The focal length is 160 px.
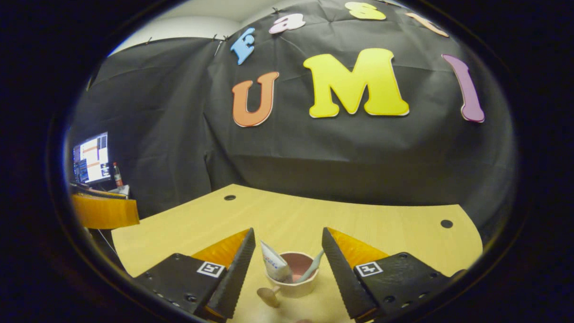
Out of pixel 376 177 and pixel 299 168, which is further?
pixel 299 168

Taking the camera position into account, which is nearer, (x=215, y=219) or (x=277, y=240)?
(x=277, y=240)

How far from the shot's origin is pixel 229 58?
2.467 ft

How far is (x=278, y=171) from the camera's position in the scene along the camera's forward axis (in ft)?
2.056

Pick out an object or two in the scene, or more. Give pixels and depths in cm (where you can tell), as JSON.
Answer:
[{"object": "wooden desk", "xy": [289, 217], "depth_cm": 43.6}, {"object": "lit monitor", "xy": [91, 158]}]

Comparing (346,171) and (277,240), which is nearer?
(277,240)

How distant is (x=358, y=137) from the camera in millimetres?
460

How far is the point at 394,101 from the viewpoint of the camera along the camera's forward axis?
363 millimetres

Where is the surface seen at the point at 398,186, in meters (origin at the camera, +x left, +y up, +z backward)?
(-0.375, -0.093, -0.407)

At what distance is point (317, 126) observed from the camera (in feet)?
1.739

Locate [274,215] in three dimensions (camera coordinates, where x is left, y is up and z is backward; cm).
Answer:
(4.0, -19.3, -45.2)

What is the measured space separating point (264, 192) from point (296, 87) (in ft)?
1.688

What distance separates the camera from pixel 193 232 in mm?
337

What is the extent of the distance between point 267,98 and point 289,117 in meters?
0.167

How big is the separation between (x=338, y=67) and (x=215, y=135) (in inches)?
29.18

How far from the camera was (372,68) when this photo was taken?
0.371m

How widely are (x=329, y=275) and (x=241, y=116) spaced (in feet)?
2.591

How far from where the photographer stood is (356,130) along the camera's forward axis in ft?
1.514
